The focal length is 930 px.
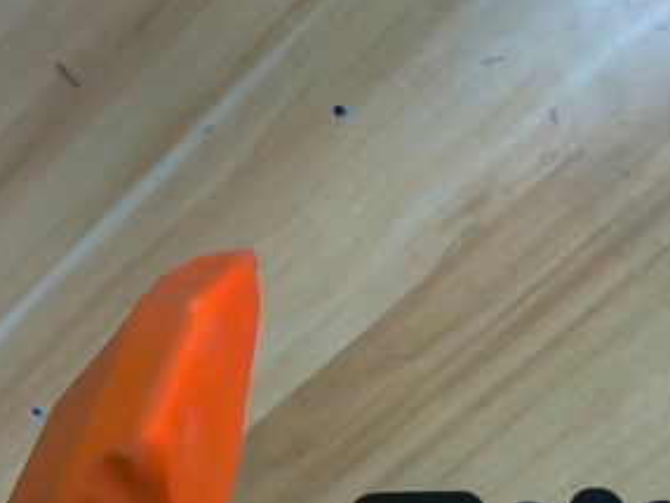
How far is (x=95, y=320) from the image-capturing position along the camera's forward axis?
287mm

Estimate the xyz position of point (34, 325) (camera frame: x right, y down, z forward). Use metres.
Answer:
(-0.087, 0.022, 0.288)

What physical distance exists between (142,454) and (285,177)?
17.1 cm

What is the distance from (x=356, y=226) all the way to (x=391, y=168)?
2.1 cm

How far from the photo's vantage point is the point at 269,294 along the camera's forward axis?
0.923ft

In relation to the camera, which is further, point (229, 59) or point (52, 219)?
point (52, 219)

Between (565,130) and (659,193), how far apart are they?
0.117 ft

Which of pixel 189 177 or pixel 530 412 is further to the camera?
pixel 530 412

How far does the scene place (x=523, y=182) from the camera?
0.261m

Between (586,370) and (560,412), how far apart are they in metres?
0.018

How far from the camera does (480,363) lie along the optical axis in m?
0.291

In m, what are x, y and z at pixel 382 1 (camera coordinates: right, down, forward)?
(0.012, -0.065, 0.238)

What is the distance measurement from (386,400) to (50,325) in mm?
103

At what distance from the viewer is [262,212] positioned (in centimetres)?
26.8

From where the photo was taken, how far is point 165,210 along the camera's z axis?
26.9cm

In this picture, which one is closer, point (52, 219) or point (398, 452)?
point (52, 219)

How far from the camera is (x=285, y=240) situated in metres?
0.272

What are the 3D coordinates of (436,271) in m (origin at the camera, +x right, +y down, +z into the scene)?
(0.030, 0.006, 0.275)

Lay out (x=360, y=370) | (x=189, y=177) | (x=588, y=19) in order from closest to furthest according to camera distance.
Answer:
1. (x=588, y=19)
2. (x=189, y=177)
3. (x=360, y=370)

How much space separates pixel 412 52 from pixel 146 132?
0.075m

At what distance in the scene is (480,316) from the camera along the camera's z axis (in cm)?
28.2

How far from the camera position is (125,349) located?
11.1cm

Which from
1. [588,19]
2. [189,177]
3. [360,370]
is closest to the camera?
[588,19]
